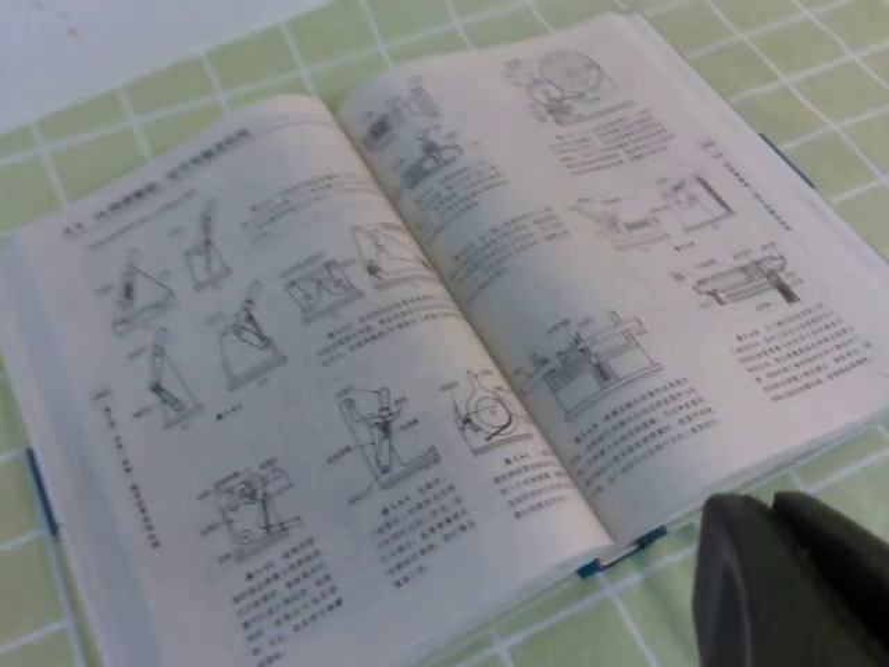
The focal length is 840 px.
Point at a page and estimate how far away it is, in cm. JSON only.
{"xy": [328, 480], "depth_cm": 32.5}
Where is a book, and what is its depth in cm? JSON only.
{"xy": [366, 368], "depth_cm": 34.3}
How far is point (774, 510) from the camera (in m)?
0.104
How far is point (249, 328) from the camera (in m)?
0.362
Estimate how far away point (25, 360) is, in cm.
38.0
